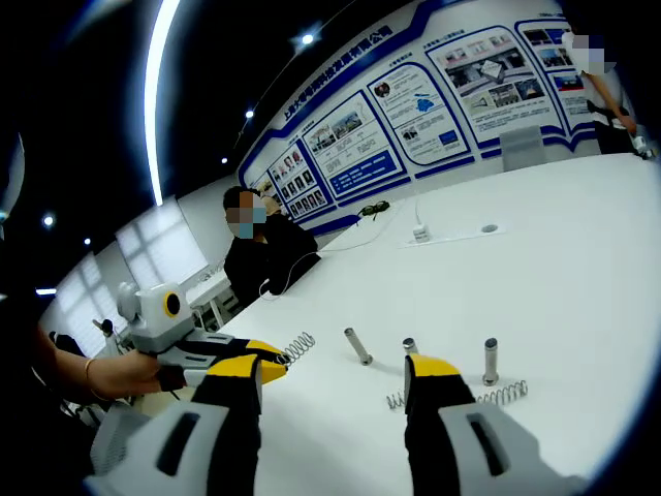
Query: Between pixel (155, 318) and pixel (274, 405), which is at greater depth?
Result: pixel (274, 405)
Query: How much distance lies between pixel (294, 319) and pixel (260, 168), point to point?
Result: 3.97 m
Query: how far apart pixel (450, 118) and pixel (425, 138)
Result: 0.37 m
